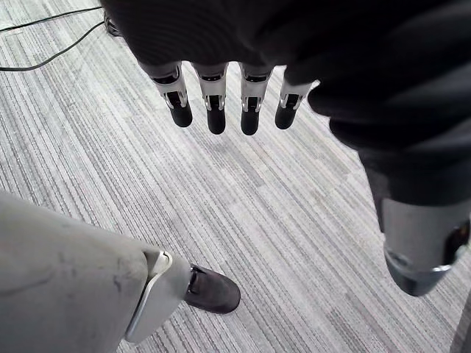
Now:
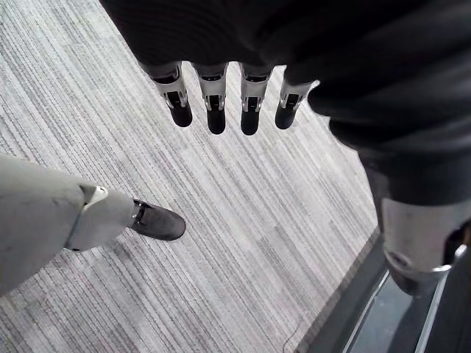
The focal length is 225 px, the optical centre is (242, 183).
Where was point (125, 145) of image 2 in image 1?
[176, 203]
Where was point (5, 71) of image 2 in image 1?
[73, 142]
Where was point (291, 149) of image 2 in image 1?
[347, 198]
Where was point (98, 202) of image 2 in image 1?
[165, 272]
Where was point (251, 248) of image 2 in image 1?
[320, 324]
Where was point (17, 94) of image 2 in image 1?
[81, 161]
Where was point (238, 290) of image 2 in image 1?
out of view
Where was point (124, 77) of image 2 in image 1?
[177, 140]
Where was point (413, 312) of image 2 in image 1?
out of view
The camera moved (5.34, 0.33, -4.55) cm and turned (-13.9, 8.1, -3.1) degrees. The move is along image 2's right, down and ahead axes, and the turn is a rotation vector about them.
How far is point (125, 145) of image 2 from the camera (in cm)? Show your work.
Match in image 1: (176, 203)
Lens distortion: small
Without the rotation = (176, 203) rotated by (13.9, -8.1, 3.1) degrees = (139, 143)
Shift in x = 139 - 125 = 14 px
Pixels from centre = 139 - 242 = -103 px
Depth = (focal length * move right - pixels from centre * move ahead) / shift = (225 * 5.34 - (-103) * (-4.55)) / 14 = (1201.5 - 468.65) / 14 = 732.85 / 14 = 52.3 cm
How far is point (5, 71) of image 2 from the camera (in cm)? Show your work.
Match in image 1: (73, 142)
Lens distortion: too large to triangulate
Estimated depth ≈ 46.2 cm
